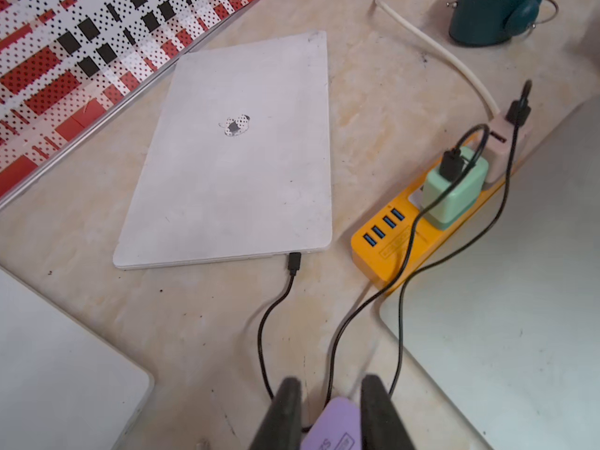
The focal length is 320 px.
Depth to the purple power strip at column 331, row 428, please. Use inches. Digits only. 7.8
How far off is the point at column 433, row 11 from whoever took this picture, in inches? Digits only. 16.2
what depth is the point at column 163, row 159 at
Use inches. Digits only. 14.4
